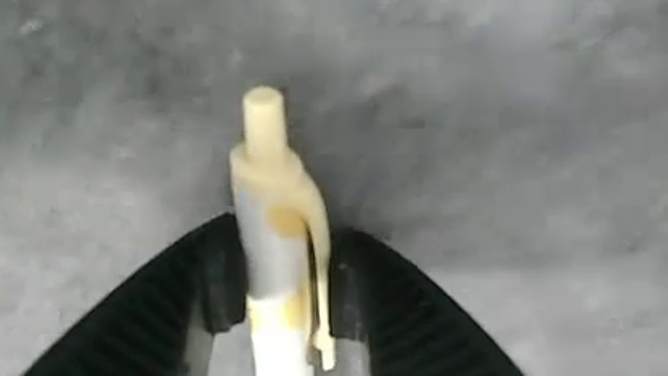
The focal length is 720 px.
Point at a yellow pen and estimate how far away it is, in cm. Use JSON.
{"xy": [280, 209], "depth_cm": 11.0}
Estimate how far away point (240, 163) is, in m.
0.111
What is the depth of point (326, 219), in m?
0.114
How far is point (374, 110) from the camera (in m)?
0.103
